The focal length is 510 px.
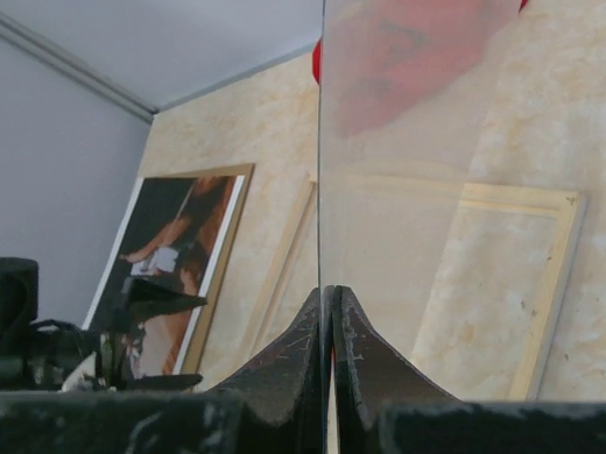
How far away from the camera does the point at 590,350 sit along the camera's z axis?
1.247 feet

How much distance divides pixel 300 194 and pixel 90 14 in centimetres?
48.4

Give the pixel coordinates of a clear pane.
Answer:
(400, 118)

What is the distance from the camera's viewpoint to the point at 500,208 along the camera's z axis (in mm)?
473

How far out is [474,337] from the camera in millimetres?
447

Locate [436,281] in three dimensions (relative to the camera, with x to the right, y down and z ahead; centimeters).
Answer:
(13.4, 5.4, 49.6)

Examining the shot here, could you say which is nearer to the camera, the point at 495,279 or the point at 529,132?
the point at 495,279

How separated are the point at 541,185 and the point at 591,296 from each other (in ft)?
0.38

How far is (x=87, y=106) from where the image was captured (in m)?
0.99

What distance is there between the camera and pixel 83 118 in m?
0.98

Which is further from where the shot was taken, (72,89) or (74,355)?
(72,89)

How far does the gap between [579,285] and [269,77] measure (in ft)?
1.90

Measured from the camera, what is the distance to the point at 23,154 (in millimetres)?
894

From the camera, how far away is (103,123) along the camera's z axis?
1.01 m

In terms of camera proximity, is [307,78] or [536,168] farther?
[307,78]

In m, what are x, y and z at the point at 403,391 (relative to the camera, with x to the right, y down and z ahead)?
(0.015, 0.025, 0.075)

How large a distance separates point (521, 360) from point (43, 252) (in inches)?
31.45

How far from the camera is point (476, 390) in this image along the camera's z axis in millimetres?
428
